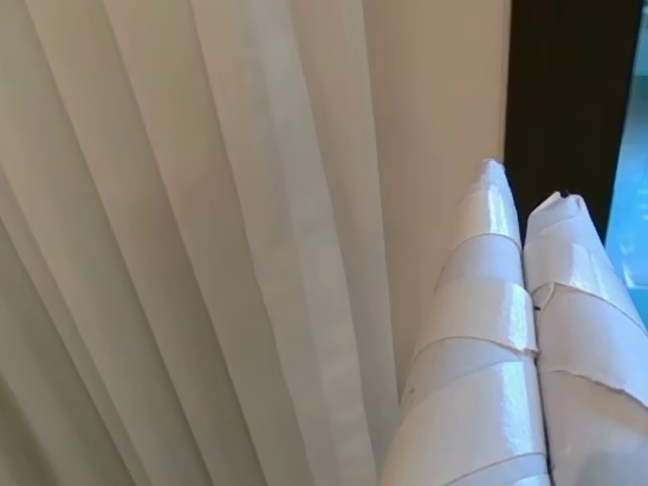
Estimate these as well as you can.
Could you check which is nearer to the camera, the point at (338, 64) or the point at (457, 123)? point at (338, 64)
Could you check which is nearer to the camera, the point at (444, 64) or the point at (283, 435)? point at (444, 64)
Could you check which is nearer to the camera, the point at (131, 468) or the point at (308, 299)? point at (308, 299)
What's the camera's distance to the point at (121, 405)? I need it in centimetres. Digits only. 61.0
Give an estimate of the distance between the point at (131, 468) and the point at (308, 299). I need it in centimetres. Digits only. 22.5
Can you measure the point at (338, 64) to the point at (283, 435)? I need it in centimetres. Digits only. 33.4
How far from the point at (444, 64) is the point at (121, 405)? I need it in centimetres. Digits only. 35.5
